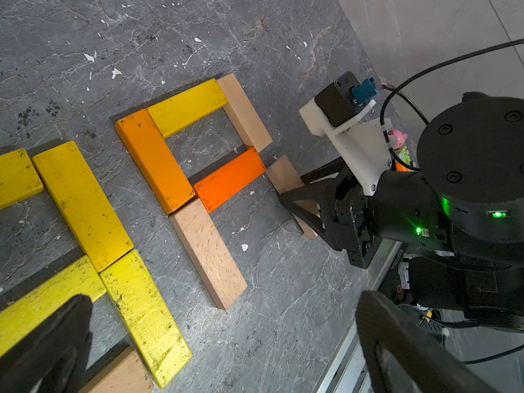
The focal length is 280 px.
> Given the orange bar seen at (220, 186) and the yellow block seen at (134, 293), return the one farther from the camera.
The orange bar
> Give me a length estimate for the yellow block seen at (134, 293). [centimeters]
8.9 cm
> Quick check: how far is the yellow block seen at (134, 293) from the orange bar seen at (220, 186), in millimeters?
114 mm
